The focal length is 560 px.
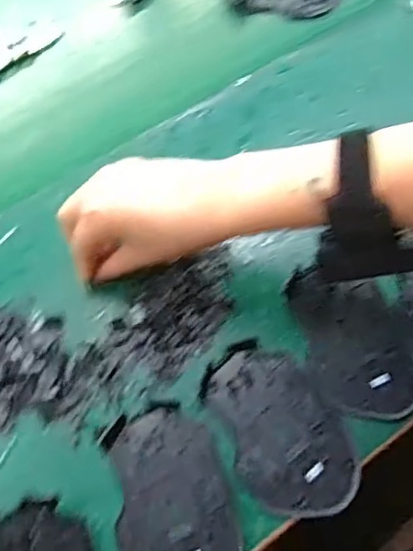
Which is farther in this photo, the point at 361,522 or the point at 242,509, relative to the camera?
the point at 361,522

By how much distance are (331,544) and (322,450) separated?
0.503 ft

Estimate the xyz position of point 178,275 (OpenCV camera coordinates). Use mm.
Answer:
(-21, -2, 425)

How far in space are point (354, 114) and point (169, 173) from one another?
0.683ft

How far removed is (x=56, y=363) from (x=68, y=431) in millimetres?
46

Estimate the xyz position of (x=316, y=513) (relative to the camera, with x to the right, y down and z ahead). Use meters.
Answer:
(0.067, 0.145, 0.374)

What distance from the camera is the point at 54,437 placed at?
389 mm

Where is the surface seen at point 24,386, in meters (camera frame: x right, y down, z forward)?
(-0.125, 0.074, 0.395)

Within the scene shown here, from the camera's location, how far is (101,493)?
380 millimetres

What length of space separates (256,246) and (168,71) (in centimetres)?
19.5

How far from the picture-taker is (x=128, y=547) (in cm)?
36.9

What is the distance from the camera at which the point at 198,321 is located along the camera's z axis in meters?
0.415

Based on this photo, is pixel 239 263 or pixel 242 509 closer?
pixel 242 509

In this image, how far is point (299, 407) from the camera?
0.401 metres

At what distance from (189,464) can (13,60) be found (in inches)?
15.39

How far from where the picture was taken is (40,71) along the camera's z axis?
0.512 metres

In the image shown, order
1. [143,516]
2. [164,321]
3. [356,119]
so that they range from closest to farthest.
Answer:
[143,516], [164,321], [356,119]

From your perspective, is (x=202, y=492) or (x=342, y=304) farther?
(x=342, y=304)

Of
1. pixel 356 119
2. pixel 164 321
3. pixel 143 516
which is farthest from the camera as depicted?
pixel 356 119

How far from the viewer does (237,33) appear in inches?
20.53

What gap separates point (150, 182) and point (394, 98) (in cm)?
25.6

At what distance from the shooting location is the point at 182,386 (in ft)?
1.315

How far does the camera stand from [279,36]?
1.709 feet
